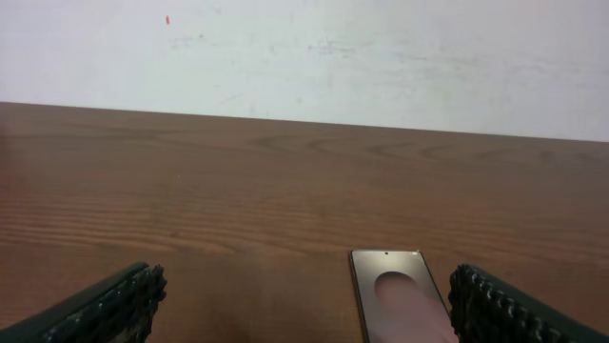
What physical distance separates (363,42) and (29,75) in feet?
1.971

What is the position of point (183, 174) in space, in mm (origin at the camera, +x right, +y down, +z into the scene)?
(-170, 4, 425)

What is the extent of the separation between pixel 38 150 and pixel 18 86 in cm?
21.4

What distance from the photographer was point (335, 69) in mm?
566

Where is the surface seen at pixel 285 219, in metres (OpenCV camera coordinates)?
(-0.025, 0.056, 0.365)

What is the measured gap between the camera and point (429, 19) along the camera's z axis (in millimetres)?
529

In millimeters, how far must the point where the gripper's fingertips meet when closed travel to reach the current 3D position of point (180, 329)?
201

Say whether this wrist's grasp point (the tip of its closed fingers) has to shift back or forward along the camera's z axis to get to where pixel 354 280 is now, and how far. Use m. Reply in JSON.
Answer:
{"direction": "forward", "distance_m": 0.202}

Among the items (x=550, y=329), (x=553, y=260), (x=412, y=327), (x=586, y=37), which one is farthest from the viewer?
(x=586, y=37)

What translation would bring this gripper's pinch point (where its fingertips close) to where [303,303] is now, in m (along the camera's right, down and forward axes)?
(-0.002, 0.083, 0.178)

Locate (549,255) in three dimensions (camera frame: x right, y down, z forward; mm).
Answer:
(281, 97, 354)

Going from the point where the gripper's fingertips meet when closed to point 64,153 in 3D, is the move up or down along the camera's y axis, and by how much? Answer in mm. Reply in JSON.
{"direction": "up", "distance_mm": 60}

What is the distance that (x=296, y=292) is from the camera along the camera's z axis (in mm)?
283

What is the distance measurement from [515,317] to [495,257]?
324 mm

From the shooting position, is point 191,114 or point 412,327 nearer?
point 412,327

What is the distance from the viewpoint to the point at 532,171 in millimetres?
527

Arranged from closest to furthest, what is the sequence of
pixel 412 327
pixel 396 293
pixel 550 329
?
pixel 550 329, pixel 412 327, pixel 396 293

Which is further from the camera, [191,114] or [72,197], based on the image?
[191,114]

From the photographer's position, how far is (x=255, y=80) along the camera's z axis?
57.1cm

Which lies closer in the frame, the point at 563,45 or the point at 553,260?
the point at 553,260

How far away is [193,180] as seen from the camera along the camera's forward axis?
41.6 cm

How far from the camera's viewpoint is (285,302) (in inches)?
10.74

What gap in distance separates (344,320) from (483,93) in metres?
0.540

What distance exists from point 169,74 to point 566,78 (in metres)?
0.753

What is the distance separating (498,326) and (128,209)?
37.9 centimetres

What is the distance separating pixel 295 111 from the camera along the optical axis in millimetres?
605

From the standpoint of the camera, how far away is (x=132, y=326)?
8.4cm
